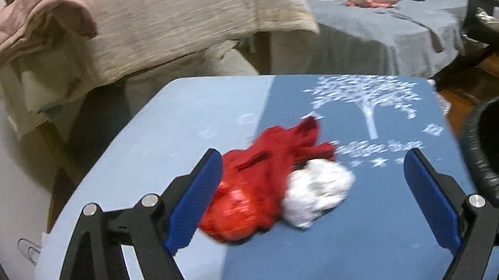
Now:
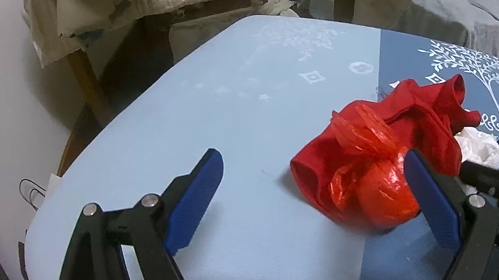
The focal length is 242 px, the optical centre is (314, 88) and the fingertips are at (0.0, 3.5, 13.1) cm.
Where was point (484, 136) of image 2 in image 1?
[331, 165]
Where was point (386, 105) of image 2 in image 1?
[249, 151]
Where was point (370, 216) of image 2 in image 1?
[221, 232]
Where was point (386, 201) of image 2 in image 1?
[225, 222]
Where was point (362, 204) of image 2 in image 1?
[216, 225]
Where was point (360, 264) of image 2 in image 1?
[223, 265]
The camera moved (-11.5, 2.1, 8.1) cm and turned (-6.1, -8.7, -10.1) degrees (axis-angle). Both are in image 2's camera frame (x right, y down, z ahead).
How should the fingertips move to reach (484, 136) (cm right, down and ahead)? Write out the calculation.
Match in image 1: (331, 165)
Lens distortion: too large to triangulate
Estimated depth ≈ 16.7 cm
Right of the camera ≈ 14.6 cm
Down from the camera ≈ 4.1 cm
From the fingertips = (right, down, depth) − fingertips = (14.6, 4.1, 16.7) − (0.0, 3.5, 13.1) = (14.6, 0.6, 3.6) cm
Between the fingers? no
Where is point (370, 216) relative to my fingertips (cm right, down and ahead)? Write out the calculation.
Match in image 1: (221, 232)
Lens distortion: too large to triangulate
Estimated depth ≈ 13.1 cm
Right of the camera ≈ 3.5 cm
Down from the camera ≈ 7.9 cm
From the fingertips = (right, down, depth) − fingertips = (3.5, 7.9, 13.1) − (0.0, 3.5, 13.1) = (3.5, 4.4, 0.0) cm
Between the fingers? no
